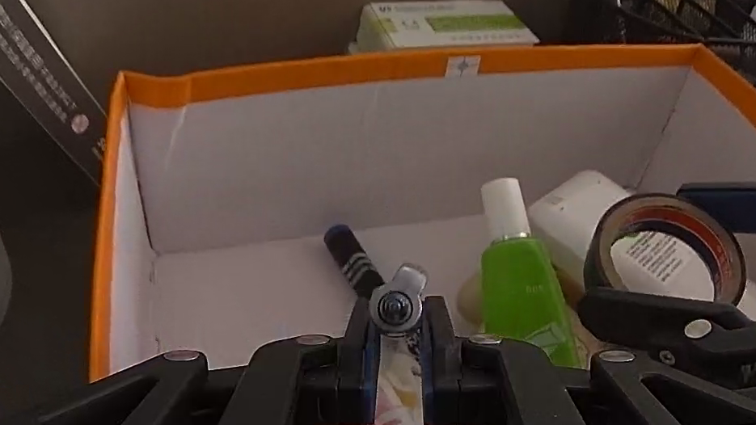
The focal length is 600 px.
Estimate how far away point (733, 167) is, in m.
0.278
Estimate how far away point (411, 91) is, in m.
0.253
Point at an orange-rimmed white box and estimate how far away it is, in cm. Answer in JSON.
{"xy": [226, 168], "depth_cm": 24.9}
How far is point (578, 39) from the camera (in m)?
0.360
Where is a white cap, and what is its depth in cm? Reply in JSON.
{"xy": [505, 205], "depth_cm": 23.0}
